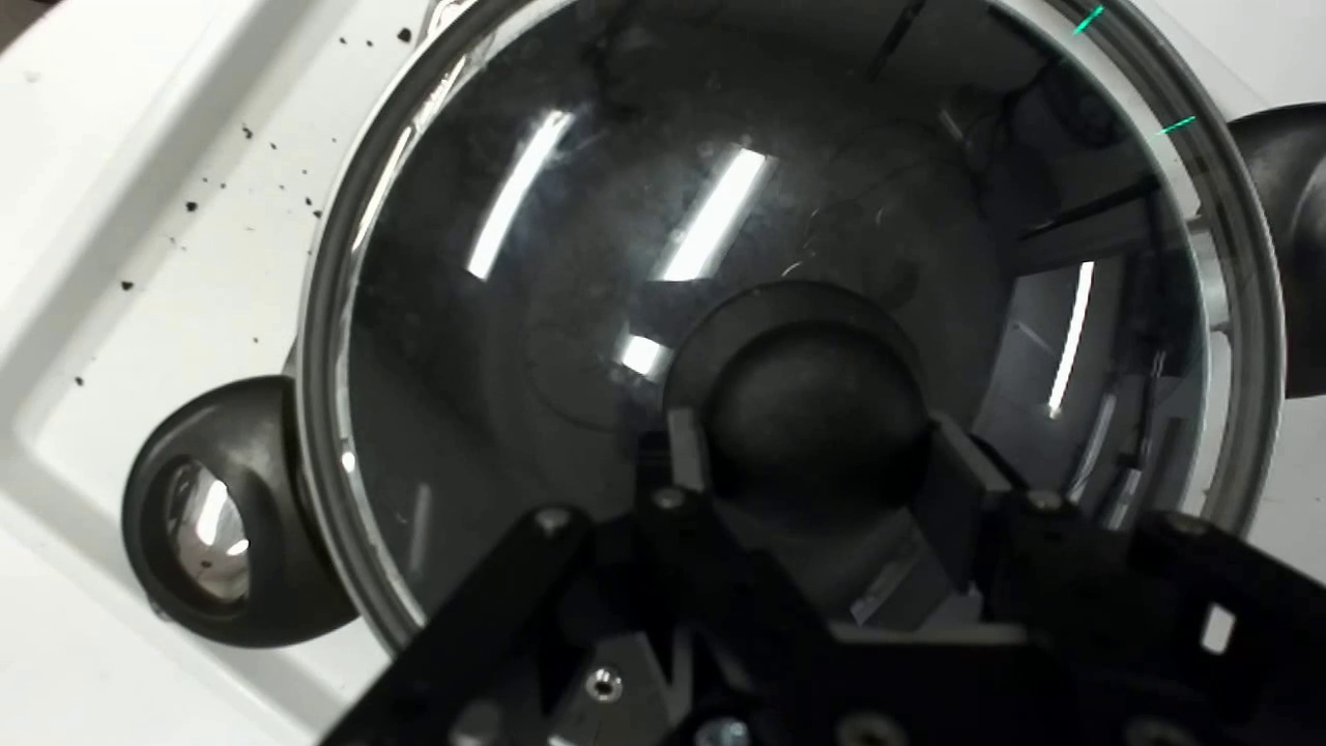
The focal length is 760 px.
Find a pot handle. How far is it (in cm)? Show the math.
Position in the image: (228, 555)
Opposite edges: (191, 401), (258, 646)
Size in pixels = √((258 - 191)² + (646 - 401)²) = 254 px
Real size ≈ 7.6 cm
Depth = focal length · real size / size in pixels = 760 · 7.6 / 254 = 22.7 cm
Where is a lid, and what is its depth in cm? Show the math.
Position in the image: (909, 188)
Opposite edges: (304, 328), (1277, 290)
Size in pixels = √((1277 - 304)² + (328 - 290)²) = 974 px
Real size ≈ 25.7 cm
Depth = focal length · real size / size in pixels = 760 · 25.7 / 974 = 20.1 cm
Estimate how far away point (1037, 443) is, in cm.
21.1
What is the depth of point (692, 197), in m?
0.207
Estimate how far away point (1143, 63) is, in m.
0.197
